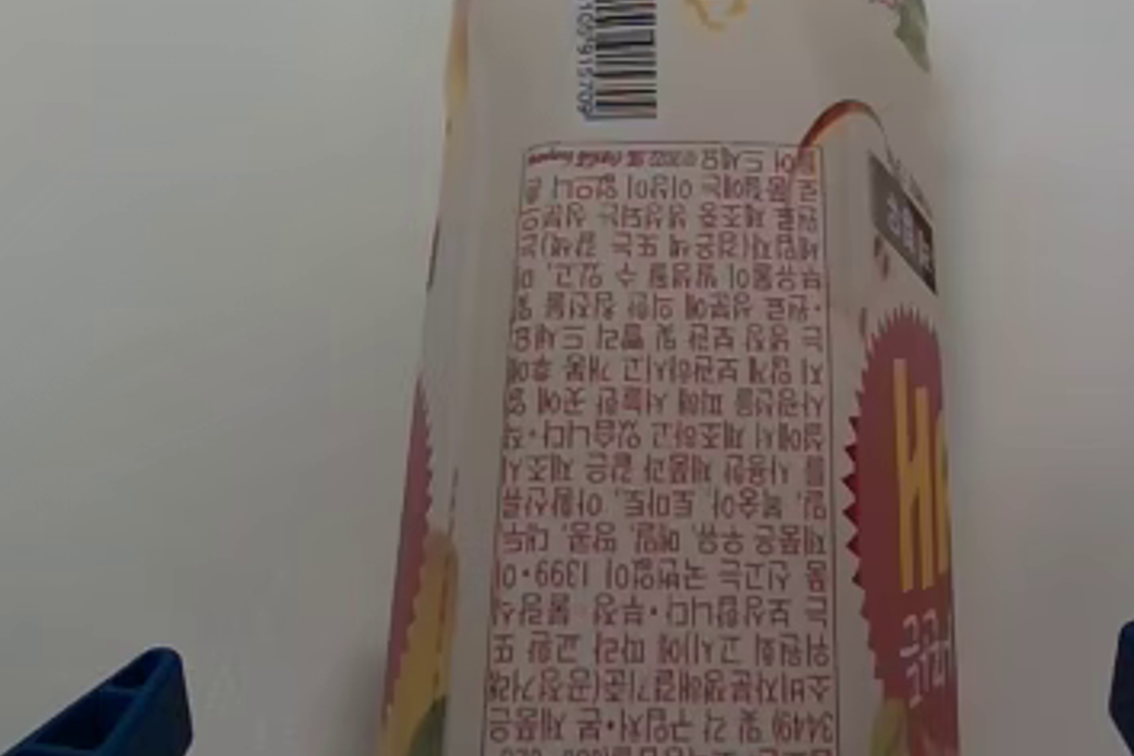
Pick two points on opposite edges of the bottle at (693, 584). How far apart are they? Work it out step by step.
Actual size: about 6.4 cm
Edges: (398, 584), (949, 584)
Apparent size = 949 - 398 = 551 px
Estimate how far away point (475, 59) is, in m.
0.16
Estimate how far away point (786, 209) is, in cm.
14.0
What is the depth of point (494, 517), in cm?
12.9
